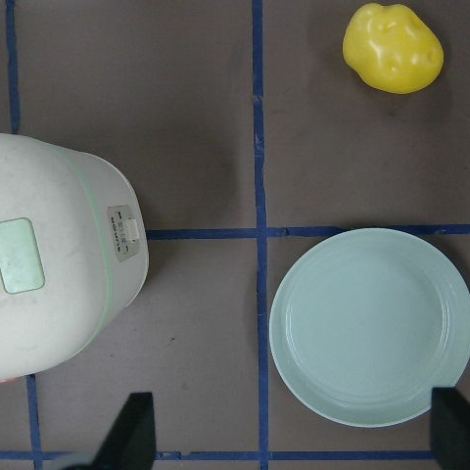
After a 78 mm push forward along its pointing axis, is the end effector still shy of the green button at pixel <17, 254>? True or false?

true

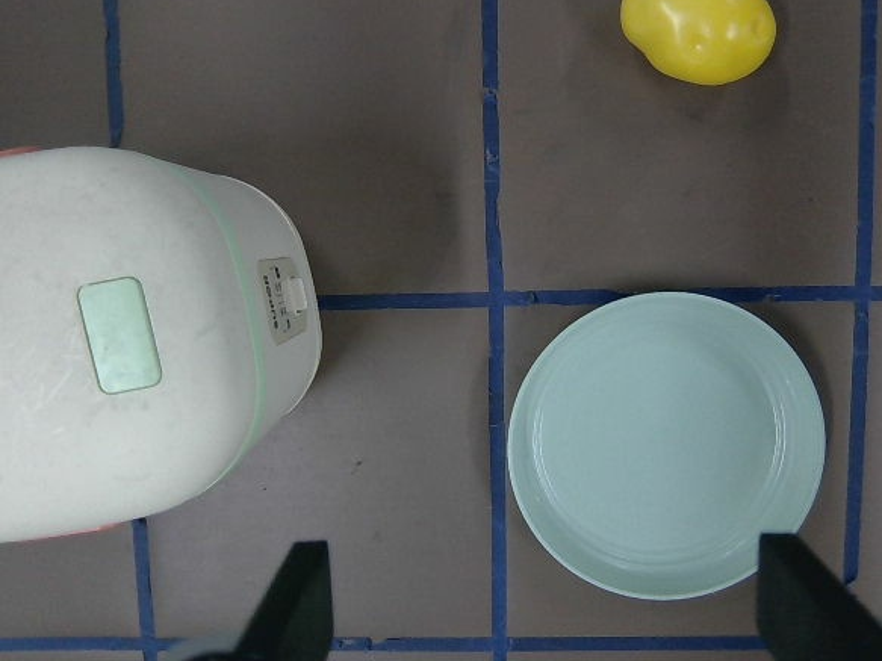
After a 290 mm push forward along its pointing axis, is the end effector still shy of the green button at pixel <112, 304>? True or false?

false

